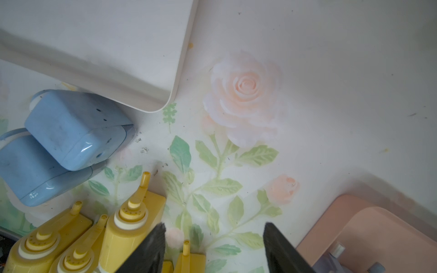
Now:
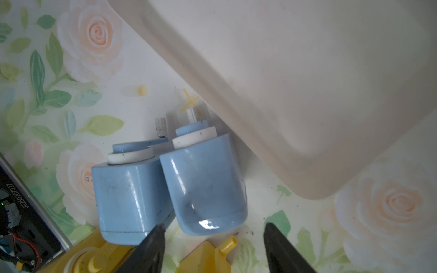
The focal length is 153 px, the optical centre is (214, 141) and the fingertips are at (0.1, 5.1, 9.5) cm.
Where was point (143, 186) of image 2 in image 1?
[26, 153]
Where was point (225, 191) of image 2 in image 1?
[70, 125]
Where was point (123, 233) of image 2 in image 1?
[32, 192]
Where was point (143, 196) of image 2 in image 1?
[29, 159]
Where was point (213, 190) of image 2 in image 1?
[62, 128]
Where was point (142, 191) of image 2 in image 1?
[26, 157]
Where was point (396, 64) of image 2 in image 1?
out of view
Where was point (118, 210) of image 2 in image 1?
[19, 178]
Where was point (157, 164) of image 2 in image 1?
[29, 135]
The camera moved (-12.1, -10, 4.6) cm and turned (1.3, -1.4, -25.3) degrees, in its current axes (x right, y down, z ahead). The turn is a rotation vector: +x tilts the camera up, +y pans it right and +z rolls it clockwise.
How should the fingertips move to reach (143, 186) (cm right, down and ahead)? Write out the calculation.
In image 1: (26, 153)
Lens distortion: small
Corrected for the turn = (26, 153) rotated by (-1.3, 1.4, 25.3) degrees = (47, 78)
Shift in y = 78 - 186 = -108 px
Pixels from centre = 78 - 141 = -63 px
Depth = (focal length * move down - pixels from centre * move ahead) / shift = (153 * (-10) - (-63) * 4.6) / (-108) = (-1530 - (-289.8)) / (-108) = -1240.2 / (-108) = 11.5 cm
Right of the camera: about -5.3 cm
Down from the camera: about 3.2 cm
From the fingertips = (right, down, depth) - fingertips = (-5.3, 3.2, 11.5) - (0.1, 5.1, 9.5) = (-5.4, -1.9, 2.0) cm
Would closing now pinch that exact spot? no
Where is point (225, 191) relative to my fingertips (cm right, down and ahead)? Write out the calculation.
In image 1: (70, 125)
Lens distortion: small
Corrected for the turn = (70, 125) rotated by (-1.3, 1.4, 25.3) degrees = (97, 71)
Shift in x = 97 - 225 = -128 px
Pixels from centre = 97 - 214 = -117 px
Depth = (focal length * move right - pixels from centre * move ahead) / shift = (153 * (-12.1) - (-117) * 4.6) / (-128) = (-1851.3 - (-538.2)) / (-128) = -1313.1 / (-128) = 10.3 cm
Right of the camera: about 0.7 cm
Down from the camera: about 3.1 cm
From the fingertips = (right, down, depth) - fingertips = (0.7, 3.1, 10.3) - (0.1, 5.1, 9.5) = (0.6, -2.0, 0.8) cm
Would closing now pinch that exact spot? no
